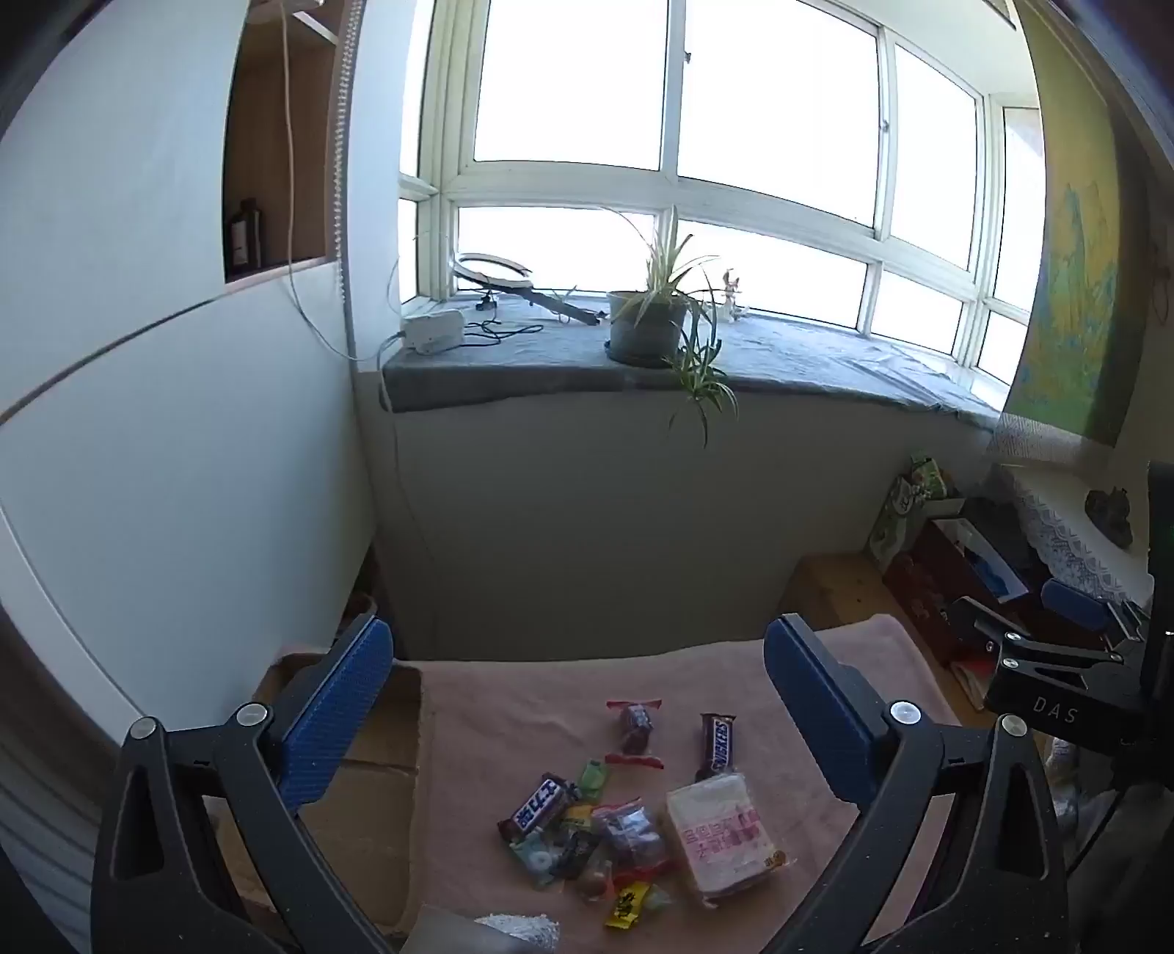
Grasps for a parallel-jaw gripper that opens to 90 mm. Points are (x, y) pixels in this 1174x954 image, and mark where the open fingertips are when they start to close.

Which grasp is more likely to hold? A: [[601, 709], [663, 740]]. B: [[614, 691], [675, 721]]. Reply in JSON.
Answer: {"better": "A", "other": "slips"}

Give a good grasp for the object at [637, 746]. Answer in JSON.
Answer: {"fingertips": [[609, 733], [658, 734]]}

